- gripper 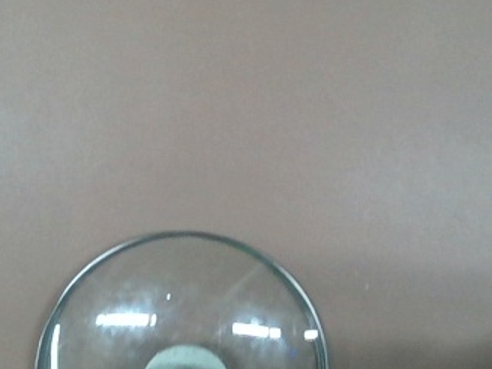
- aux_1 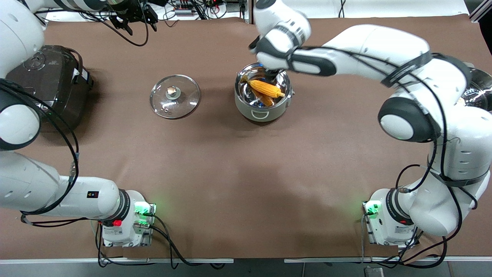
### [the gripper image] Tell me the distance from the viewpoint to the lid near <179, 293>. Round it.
47 centimeters

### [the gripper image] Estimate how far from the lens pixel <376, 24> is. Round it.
50 centimeters

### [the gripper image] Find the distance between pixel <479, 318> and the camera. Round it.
51 centimeters

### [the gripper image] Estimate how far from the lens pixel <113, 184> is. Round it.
47 centimeters

